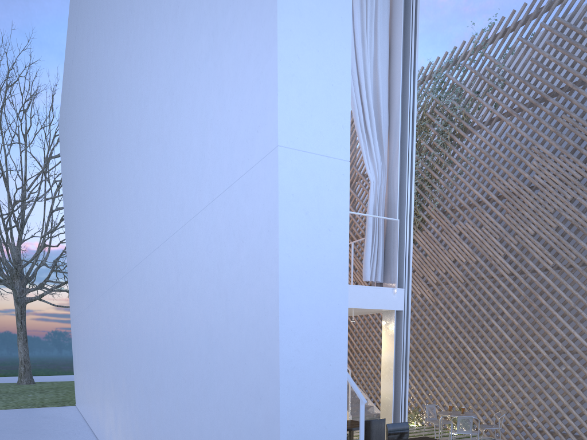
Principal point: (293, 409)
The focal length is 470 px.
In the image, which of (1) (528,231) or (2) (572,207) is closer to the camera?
(2) (572,207)

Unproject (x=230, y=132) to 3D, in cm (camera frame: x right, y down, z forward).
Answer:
(-17, -75, 127)

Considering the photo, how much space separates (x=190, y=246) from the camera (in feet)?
5.43

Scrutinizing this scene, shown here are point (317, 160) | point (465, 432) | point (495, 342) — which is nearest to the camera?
point (317, 160)

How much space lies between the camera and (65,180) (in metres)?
6.80

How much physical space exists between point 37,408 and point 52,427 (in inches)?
83.5

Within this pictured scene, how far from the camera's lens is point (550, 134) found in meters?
4.35

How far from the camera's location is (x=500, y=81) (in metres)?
4.70

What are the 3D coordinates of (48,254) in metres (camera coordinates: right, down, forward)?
(-6.87, -4.36, 13.22)

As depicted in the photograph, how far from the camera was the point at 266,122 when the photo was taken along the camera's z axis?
108cm

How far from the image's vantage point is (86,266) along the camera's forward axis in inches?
191

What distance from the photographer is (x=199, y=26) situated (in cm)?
143

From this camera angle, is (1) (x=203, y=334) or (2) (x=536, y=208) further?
(2) (x=536, y=208)

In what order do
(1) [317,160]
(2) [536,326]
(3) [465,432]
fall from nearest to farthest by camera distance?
(1) [317,160]
(3) [465,432]
(2) [536,326]

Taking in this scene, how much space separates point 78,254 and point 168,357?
14.6 ft

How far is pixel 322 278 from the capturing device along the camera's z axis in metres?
1.13

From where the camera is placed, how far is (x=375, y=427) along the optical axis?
3507 mm

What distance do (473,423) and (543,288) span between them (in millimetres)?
1562

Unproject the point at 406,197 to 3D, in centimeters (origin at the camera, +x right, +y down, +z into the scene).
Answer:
(85, -159, 354)

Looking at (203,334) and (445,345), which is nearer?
(203,334)

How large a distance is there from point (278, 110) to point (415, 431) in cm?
466

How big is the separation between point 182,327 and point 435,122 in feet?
15.6

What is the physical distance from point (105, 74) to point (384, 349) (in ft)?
8.75
